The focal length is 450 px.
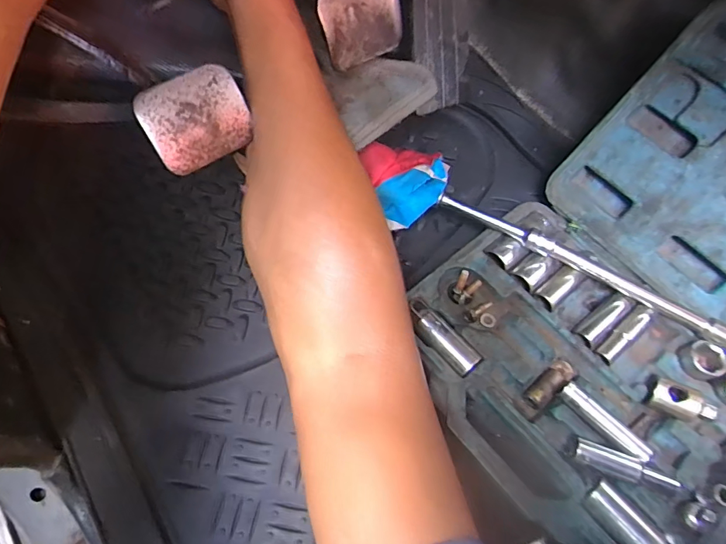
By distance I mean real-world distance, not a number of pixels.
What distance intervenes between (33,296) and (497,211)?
0.38m

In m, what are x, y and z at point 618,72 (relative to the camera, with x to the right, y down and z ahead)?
(0.232, -0.181, 0.410)

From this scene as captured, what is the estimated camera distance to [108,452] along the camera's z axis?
0.31m

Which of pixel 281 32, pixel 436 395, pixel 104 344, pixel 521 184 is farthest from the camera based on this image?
pixel 521 184

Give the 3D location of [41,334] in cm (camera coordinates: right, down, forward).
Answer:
(-22.9, 4.5, 32.2)

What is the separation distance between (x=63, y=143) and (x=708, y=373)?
50.7cm

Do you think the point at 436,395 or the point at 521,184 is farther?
the point at 521,184

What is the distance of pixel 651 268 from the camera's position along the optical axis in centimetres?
35.7

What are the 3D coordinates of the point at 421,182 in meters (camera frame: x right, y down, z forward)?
(0.046, -0.071, 0.359)

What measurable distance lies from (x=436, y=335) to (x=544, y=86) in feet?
0.96

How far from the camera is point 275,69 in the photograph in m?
0.26

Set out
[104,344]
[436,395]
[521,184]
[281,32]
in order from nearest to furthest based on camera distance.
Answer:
[281,32] < [436,395] < [104,344] < [521,184]

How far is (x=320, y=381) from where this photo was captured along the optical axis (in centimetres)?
24.8

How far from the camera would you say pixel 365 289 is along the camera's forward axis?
0.26 meters

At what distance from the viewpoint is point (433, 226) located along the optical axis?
412 millimetres

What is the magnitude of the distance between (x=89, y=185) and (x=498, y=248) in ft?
1.08

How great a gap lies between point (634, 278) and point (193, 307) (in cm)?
35.3

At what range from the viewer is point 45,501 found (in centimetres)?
31.7

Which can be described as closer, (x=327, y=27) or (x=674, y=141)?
(x=327, y=27)

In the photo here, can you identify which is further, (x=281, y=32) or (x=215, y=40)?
(x=215, y=40)

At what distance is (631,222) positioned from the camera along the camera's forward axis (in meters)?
0.35

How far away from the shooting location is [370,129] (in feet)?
1.10

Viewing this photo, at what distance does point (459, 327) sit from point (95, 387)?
267mm
